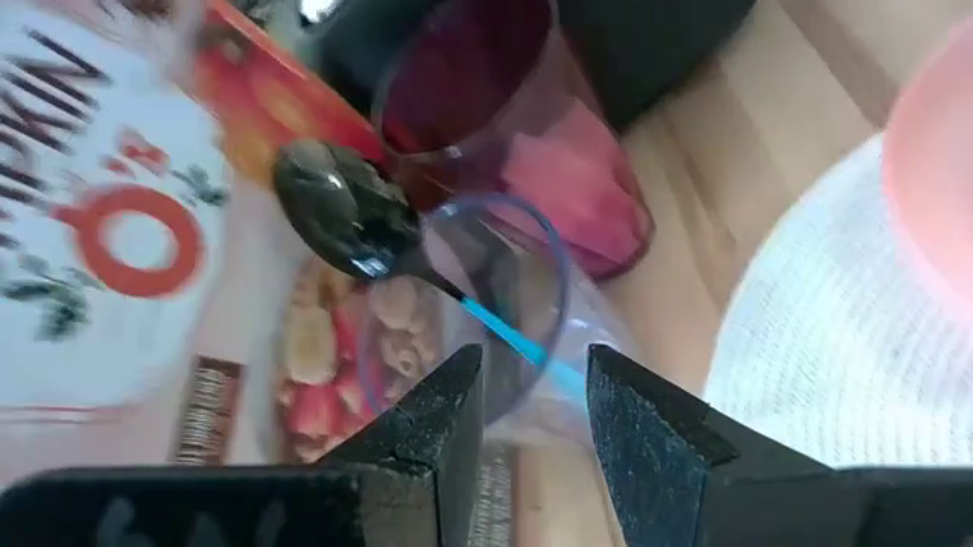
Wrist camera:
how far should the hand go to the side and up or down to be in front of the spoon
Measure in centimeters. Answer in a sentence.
That's 6.5 centimeters to the left and 1.1 centimeters up.
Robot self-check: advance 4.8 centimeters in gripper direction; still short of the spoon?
yes
